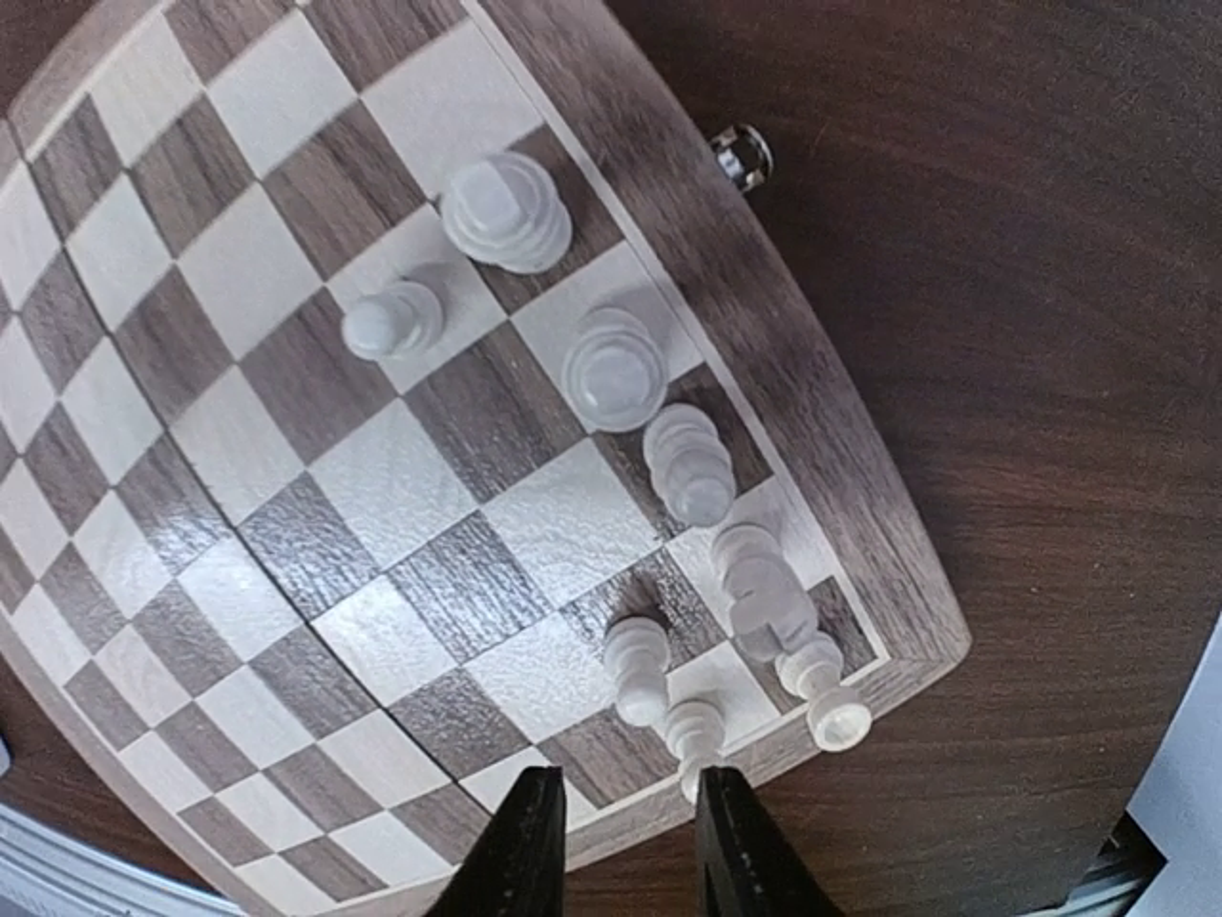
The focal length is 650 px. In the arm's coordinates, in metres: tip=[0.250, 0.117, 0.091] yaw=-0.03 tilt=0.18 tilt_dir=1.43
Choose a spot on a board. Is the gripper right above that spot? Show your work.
Board: at (316, 583)
Spot straight below the gripper: (624, 638)
Offset right in the image ≈ -0.076 m
Offset up in the image ≈ 0.011 m
Image right, in the arm's axes = (cos(yaw), sin(yaw)) = (cos(-0.03), sin(-0.03)) = (1.000, -0.030)
Image up, in the arm's axes = (-sin(yaw), cos(yaw)) = (0.030, 1.000)
Move = offset right × image right + offset up × image up = -0.076 × (1.000, -0.030) + 0.011 × (0.030, 1.000) = (-0.076, 0.013) m
Goal = tip + move = (0.250, 0.117) + (-0.076, 0.013) = (0.174, 0.130) m
Length of the move = √((-0.076)² + 0.013²) = 0.077 m
Lined up (within 0.02 m)? 0.077 ≥ 0.02, so no
